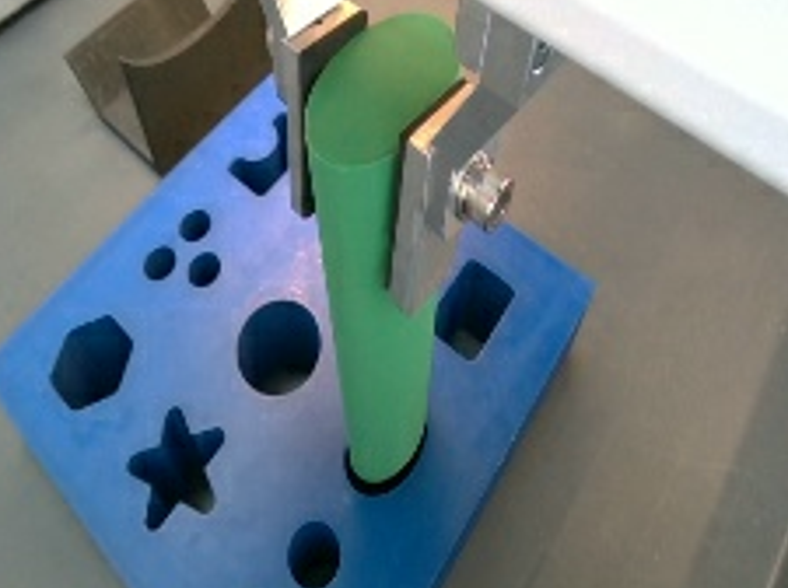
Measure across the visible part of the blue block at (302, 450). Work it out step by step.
Real size ≈ 23.6 cm
Edge pixels: (51, 300), (459, 545)
Size in pixels = √((459 - 51)² + (545 - 300)²) = 476 px
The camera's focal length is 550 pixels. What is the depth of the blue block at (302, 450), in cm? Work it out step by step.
Depth = focal length × real size / size in pixels = 550 × 23.6 / 476 = 27.3 cm
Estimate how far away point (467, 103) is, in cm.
11.2
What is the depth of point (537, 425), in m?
0.31
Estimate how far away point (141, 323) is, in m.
0.29
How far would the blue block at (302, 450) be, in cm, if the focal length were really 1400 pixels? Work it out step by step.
Depth = focal length × real size / size in pixels = 1400 × 23.6 / 476 = 69.4 cm
